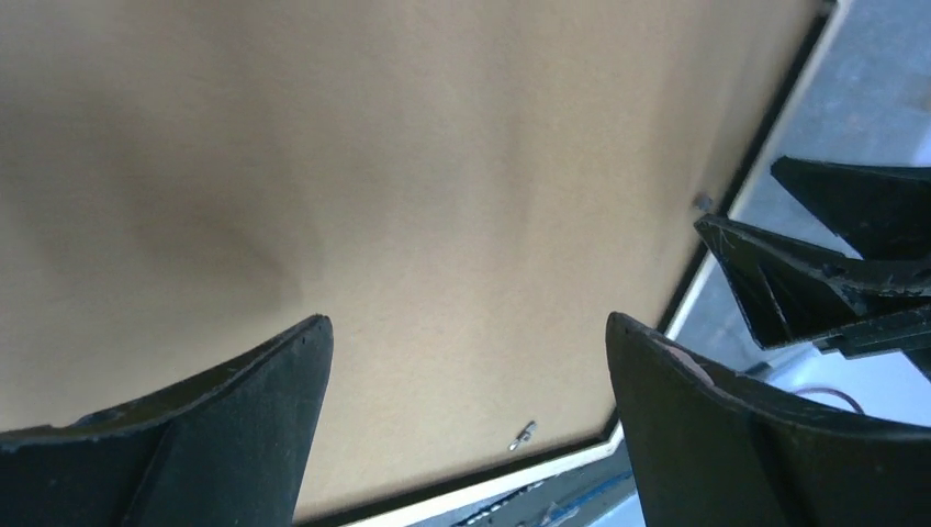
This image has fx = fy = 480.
The gap from the gripper tips to the brown backing board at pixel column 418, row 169 is around 5.7 cm.
